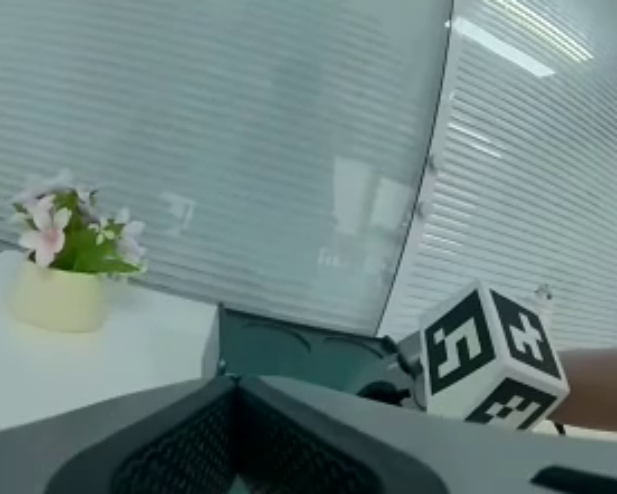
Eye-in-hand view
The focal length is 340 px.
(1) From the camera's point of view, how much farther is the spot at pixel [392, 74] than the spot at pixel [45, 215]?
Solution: Around 32 centimeters.
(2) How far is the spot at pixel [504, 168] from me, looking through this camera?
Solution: Around 75 centimeters.
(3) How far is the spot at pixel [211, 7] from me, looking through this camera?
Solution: Around 53 centimeters.
